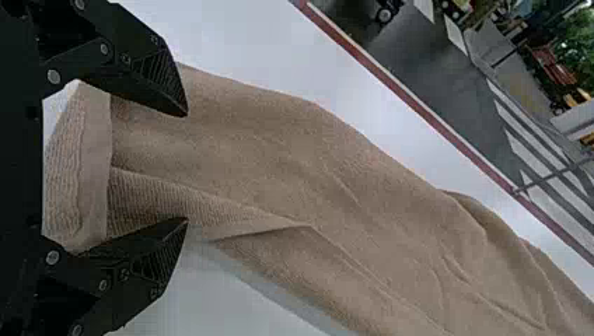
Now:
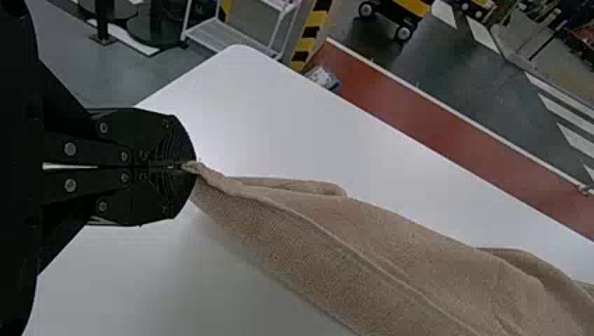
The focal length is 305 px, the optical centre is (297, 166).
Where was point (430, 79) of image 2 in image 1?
[402, 65]
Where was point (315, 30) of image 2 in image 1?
out of view
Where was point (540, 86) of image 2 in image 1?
[496, 92]
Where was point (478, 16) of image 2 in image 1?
[455, 16]
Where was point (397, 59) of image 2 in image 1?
[374, 40]
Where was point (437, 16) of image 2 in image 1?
[418, 7]
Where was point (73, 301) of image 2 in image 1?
out of view
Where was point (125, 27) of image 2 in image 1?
out of view
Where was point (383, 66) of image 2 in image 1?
[359, 43]
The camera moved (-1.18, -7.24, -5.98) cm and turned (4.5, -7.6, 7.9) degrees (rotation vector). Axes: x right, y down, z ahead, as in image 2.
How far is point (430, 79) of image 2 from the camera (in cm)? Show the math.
In image 1: (402, 65)
Lens distortion: small
With the camera's turn undone = (402, 65) rotated by (-4.5, 7.6, -7.9) degrees = (432, 70)
Shift in y = 70 - 79 = -9 px, too small to triangulate
Depth by eye ≈ 327.8 cm
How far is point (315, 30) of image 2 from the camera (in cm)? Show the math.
In image 1: out of view, so can't triangulate
Depth by eye ≈ 203.6 cm
